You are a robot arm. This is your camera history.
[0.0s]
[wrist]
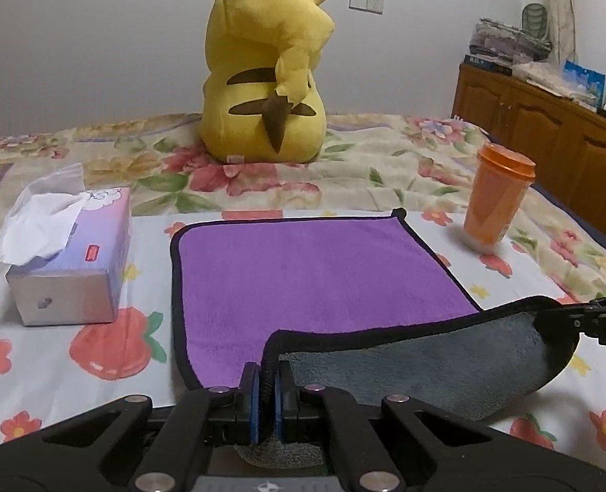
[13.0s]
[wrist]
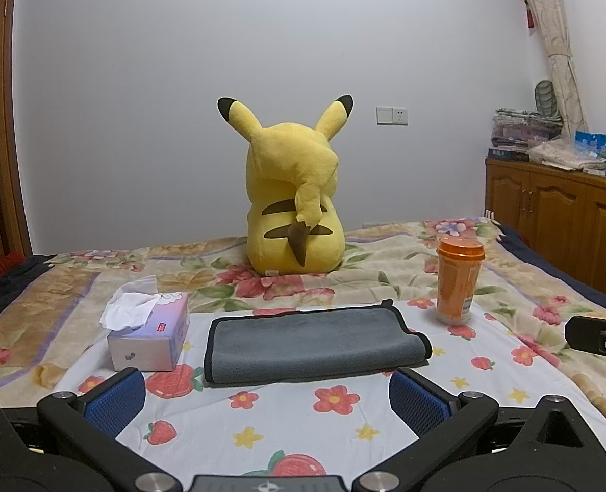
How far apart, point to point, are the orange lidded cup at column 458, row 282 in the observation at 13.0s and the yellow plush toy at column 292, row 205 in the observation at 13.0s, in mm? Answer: 428 mm
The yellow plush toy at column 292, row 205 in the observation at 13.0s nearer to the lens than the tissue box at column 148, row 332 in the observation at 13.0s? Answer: no
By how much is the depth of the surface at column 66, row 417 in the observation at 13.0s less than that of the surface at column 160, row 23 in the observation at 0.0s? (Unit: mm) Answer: 1223 mm
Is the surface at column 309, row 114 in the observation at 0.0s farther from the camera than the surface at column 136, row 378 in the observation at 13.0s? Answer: yes
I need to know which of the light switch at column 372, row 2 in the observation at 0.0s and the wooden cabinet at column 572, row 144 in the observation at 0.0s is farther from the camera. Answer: the light switch
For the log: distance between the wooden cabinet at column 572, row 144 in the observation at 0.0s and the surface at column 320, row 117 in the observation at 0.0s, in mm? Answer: 1188 mm
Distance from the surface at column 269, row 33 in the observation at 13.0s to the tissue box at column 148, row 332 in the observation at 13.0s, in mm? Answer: 1696 mm
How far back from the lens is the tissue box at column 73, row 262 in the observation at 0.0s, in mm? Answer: 256 mm
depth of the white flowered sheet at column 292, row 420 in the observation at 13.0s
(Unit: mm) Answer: 385 mm
